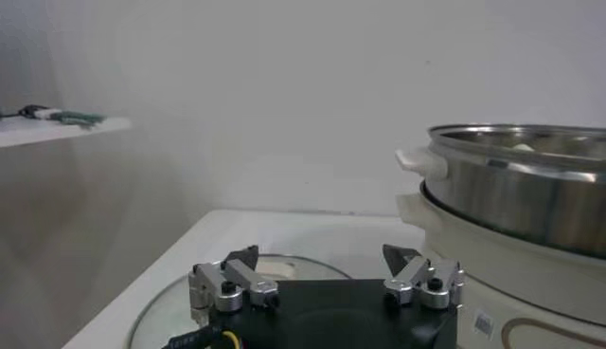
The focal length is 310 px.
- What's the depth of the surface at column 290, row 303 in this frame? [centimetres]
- About 15.8 centimetres.
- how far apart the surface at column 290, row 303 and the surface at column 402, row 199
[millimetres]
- About 268 millimetres.
